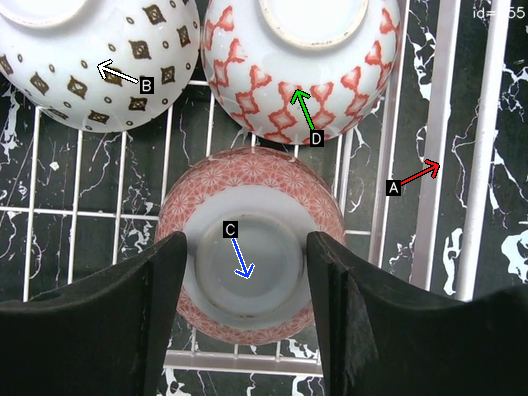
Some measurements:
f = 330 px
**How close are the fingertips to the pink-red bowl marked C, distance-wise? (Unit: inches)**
0.7 in

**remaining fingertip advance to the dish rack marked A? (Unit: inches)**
0.5 in

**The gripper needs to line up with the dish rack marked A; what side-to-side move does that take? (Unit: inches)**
right: 3.1 in

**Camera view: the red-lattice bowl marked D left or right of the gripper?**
right

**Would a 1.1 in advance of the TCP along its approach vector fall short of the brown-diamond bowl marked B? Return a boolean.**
true

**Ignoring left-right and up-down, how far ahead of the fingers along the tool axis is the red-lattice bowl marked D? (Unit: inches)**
2.2 in

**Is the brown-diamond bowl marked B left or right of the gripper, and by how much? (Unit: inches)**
left: 2.7 in

